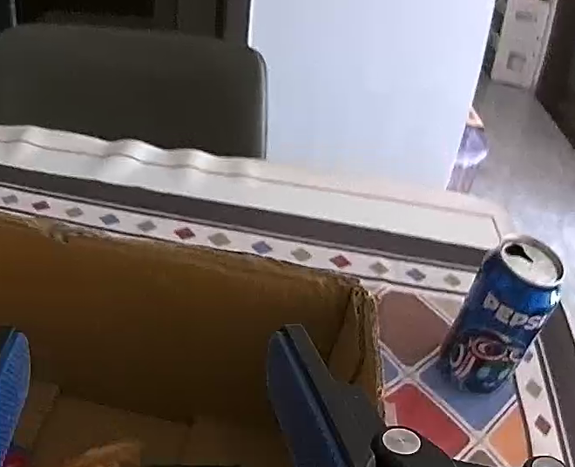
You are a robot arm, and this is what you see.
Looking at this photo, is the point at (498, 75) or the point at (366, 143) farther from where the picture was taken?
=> the point at (498, 75)
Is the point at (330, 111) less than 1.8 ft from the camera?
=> no
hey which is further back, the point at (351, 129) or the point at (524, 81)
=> the point at (524, 81)
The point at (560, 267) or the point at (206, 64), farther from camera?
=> the point at (206, 64)
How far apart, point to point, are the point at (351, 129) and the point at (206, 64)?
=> 2.7 ft
